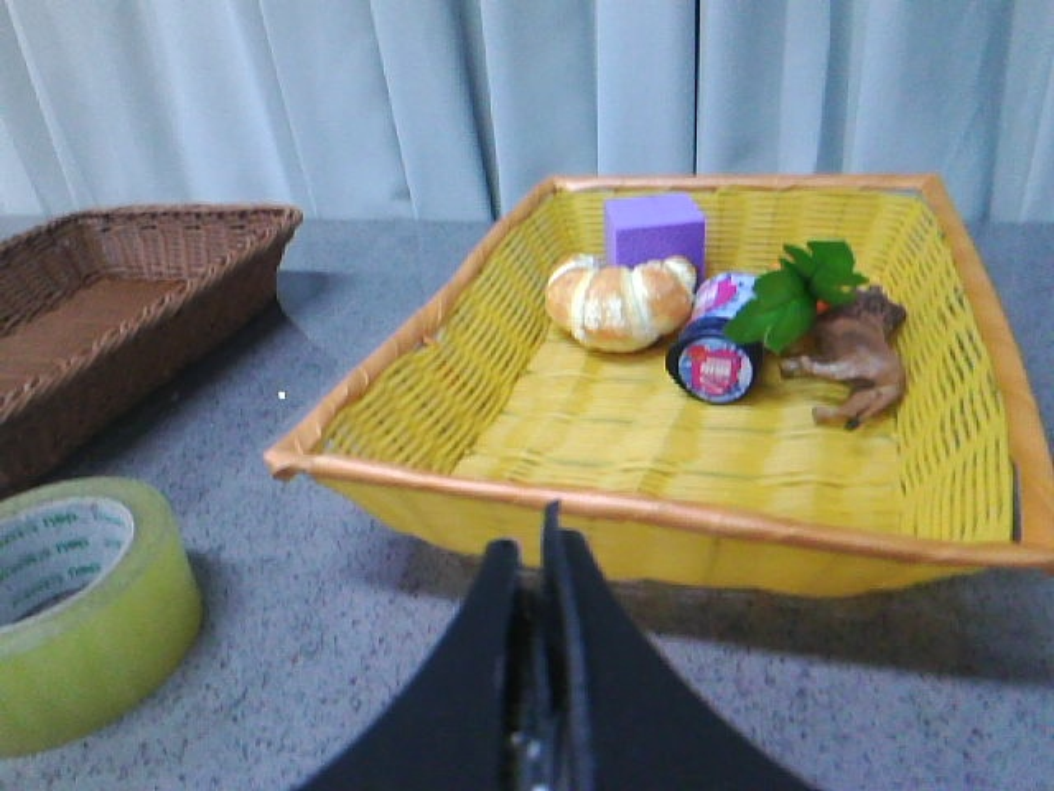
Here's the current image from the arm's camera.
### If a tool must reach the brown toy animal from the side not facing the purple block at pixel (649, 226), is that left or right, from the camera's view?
right

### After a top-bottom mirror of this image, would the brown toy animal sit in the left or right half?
right

